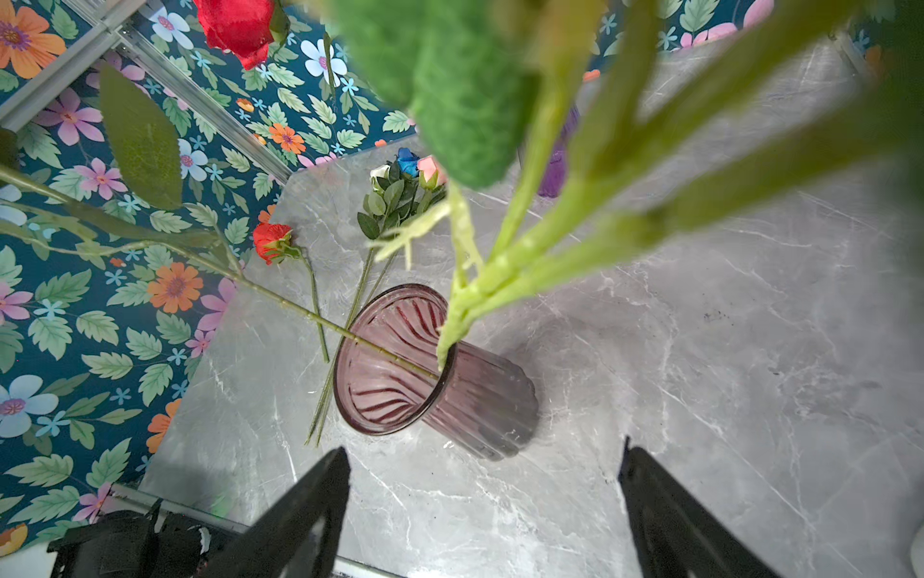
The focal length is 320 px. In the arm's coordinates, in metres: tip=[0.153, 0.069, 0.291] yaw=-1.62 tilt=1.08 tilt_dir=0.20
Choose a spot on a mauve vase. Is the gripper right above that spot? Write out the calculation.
Mauve vase: pixel (479, 406)
Where the gripper would land: (600, 484)
Offset right in the image: about -0.072 m
Offset up in the image: about 0.051 m
Image right, in the arm's axes = (cos(yaw), sin(yaw)) = (cos(-1.62), sin(-1.62)) = (-0.049, -0.999)
Image up, in the arm's axes = (-sin(yaw), cos(yaw)) = (0.999, -0.049)
Move = offset right * image right + offset up * image up = -0.072 * (-0.049, -0.999) + 0.051 * (0.999, -0.049) = (0.054, 0.069) m
Target = tip + move = (0.153, 0.069) + (0.054, 0.069) = (0.207, 0.138) m
Distance to move = sqrt(0.054^2 + 0.069^2) = 0.088 m
Lined up (within 0.02 m)? 0.088 >= 0.02, so no
